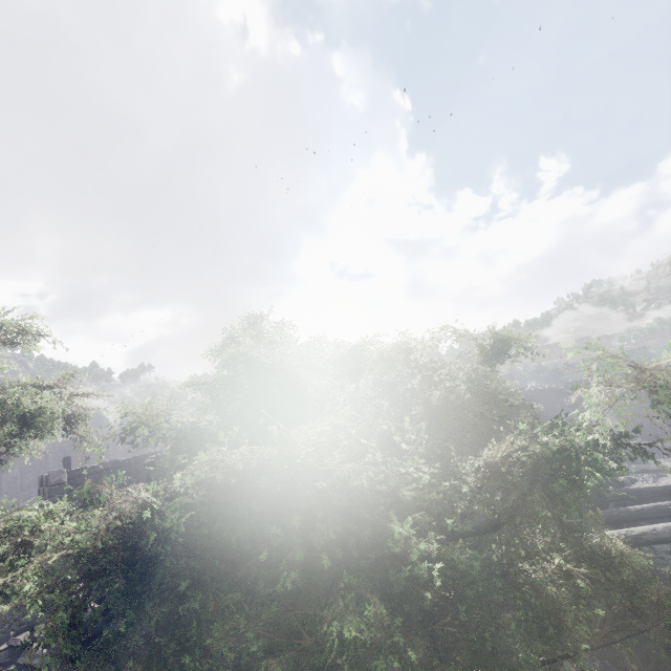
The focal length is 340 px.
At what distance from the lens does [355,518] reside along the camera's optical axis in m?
2.61

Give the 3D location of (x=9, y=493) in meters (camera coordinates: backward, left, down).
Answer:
(-32.81, 31.84, 15.43)

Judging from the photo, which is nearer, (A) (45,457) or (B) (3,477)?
(B) (3,477)

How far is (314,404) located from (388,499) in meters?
2.81

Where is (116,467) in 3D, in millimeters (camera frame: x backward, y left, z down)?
(-15594, 10160, 6116)

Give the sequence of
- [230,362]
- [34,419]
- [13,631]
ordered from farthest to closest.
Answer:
1. [13,631]
2. [34,419]
3. [230,362]

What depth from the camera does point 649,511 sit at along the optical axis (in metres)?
10.1

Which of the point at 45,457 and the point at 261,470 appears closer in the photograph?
the point at 261,470

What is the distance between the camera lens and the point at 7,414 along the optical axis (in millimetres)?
6262

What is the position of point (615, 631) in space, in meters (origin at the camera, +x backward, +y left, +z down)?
(-4.07, -3.40, 3.59)

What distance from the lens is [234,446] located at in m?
4.55

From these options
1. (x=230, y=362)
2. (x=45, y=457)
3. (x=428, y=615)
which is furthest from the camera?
(x=45, y=457)

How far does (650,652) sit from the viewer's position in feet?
25.8

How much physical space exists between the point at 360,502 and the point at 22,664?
12.6 meters

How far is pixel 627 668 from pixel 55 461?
4717cm

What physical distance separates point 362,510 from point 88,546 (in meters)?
3.48

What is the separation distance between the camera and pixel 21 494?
3344 cm

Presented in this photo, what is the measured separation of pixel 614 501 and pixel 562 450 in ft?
45.2

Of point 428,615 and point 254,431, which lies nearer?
point 428,615

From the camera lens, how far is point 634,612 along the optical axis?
3988 millimetres

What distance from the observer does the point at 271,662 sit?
1.83 metres

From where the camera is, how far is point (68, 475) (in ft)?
46.7

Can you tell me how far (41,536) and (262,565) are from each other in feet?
14.3
